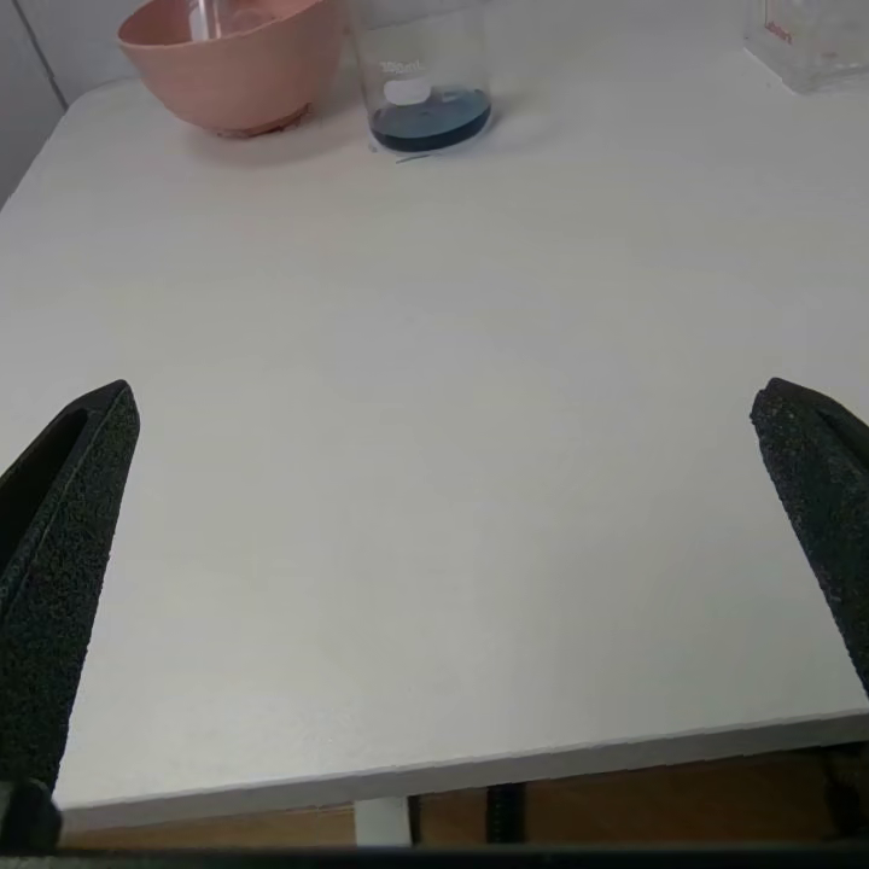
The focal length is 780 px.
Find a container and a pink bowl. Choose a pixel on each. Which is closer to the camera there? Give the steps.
Container: at (420, 40), depth ≈ 40.8 cm
Pink bowl: at (237, 82), depth ≈ 46.8 cm
Depths: 40.8 < 46.8
Closer: container
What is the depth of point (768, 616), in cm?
22.0
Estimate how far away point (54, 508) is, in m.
0.091
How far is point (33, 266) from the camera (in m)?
0.450
